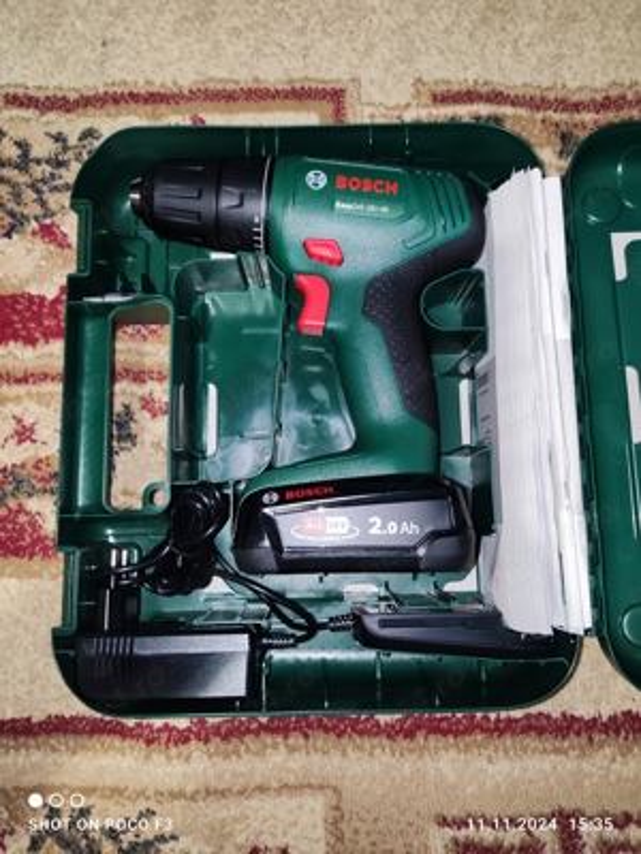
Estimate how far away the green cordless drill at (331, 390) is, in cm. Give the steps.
Opposite edges: (297, 157), (297, 574)
True size: about 21.4 cm
Size in pixels = 574 - 157 = 417 px
Focal length: about 640 px
Distance = focal length * true size / size in pixels = 640 * 21.4 / 417 = 32.8 cm
